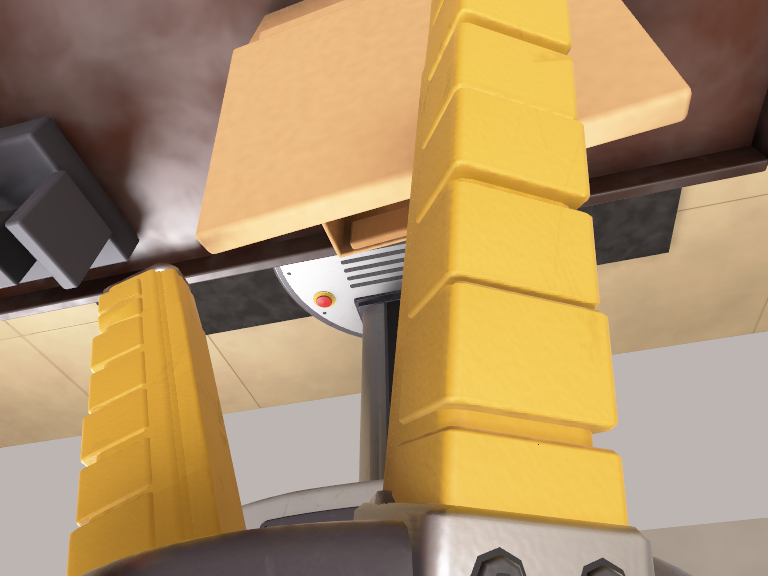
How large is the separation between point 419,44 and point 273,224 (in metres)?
0.08

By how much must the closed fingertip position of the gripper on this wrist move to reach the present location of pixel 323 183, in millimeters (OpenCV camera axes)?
(-16, -15, 2)

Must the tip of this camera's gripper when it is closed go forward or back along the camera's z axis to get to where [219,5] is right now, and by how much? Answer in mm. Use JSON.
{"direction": "forward", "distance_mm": 123}

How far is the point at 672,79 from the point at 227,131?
138 millimetres

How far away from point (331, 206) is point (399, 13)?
93mm

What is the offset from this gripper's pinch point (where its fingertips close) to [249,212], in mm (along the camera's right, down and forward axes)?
(-38, -7, 5)

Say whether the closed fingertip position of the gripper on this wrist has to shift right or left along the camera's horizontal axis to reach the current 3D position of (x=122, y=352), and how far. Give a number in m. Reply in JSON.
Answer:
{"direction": "left", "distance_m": 0.060}

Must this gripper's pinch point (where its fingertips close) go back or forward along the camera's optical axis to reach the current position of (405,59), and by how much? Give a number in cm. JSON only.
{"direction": "forward", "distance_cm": 2.5}

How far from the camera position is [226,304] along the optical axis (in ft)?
4.59

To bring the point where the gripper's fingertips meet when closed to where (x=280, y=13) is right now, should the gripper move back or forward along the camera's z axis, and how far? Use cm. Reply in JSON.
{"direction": "forward", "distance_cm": 11.6}

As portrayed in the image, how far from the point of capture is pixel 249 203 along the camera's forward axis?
148 millimetres

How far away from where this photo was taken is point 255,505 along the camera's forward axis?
47.4 cm

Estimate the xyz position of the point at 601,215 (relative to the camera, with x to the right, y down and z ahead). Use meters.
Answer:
(0.535, -0.178, 1.210)

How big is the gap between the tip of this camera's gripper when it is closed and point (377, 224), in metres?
0.15

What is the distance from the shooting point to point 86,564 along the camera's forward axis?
0.261ft

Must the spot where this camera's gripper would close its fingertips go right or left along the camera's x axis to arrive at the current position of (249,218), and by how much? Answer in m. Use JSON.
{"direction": "left", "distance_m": 0.038}

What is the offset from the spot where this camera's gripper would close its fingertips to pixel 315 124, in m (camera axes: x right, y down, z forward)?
(-0.021, -0.038, 0.020)

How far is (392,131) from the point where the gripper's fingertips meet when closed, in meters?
0.03

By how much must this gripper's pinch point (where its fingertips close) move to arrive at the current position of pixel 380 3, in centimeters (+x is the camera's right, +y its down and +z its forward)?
(0.0, -9.6, 5.3)

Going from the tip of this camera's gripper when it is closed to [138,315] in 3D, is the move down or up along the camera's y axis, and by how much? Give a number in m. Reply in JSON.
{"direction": "down", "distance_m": 0.022}
